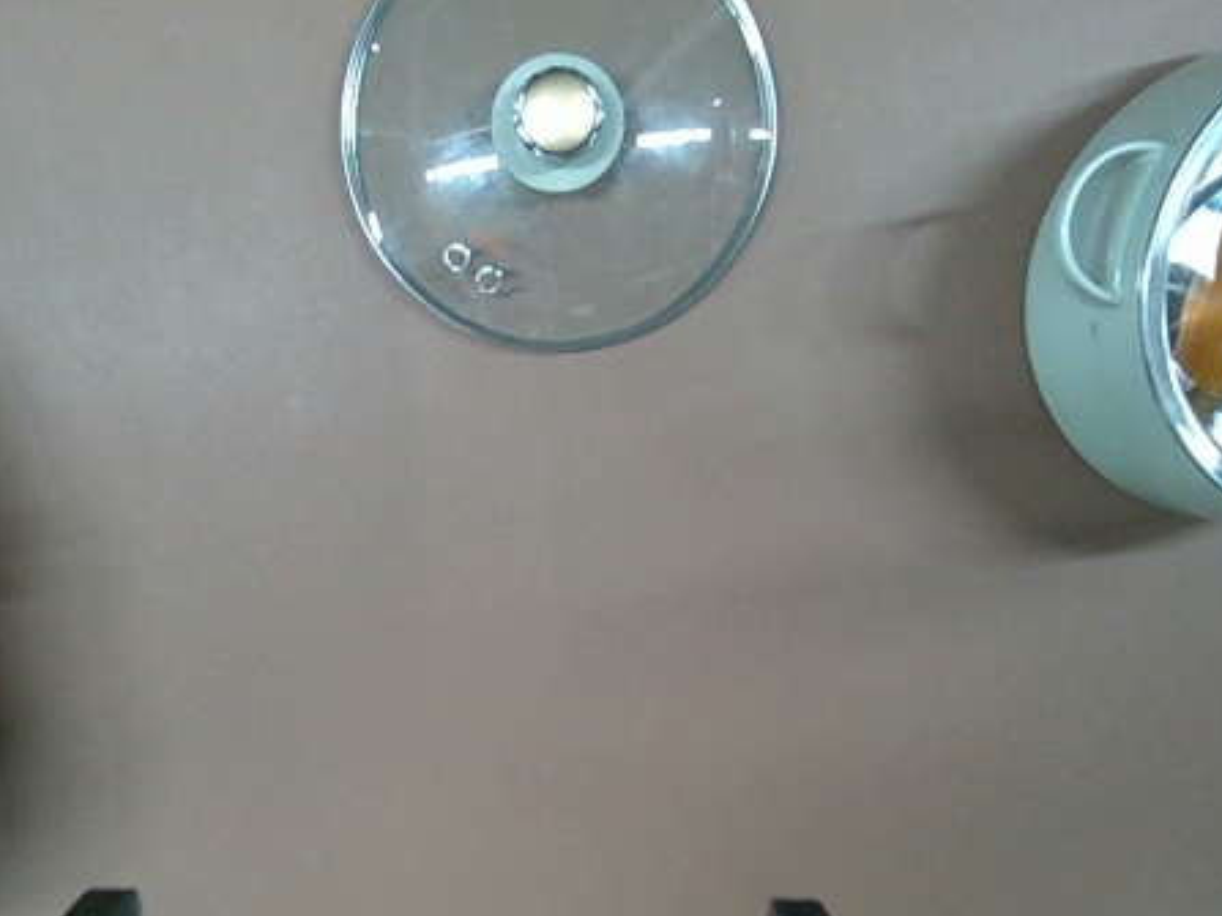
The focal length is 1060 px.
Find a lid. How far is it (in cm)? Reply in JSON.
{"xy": [559, 86], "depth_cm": 56.7}
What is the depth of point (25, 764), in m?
0.663
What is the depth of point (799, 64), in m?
0.579
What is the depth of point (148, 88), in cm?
58.6
